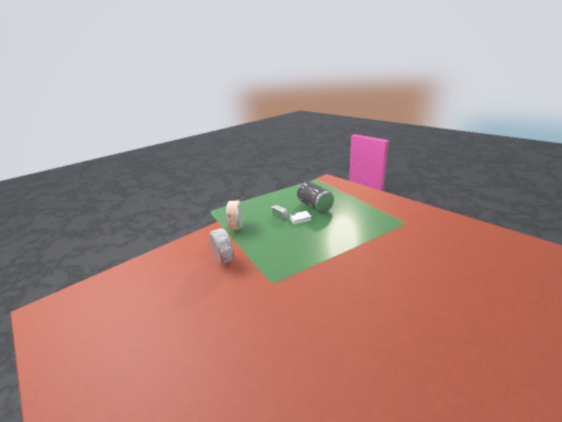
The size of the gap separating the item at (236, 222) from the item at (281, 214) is 0.091 m.
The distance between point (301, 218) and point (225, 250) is 0.279 m.
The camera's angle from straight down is 62°.
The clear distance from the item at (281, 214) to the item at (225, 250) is 0.210 m.
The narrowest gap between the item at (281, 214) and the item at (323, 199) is 0.078 m.
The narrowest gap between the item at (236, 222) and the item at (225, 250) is 0.070 m.
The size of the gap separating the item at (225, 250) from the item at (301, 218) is 0.222 m.
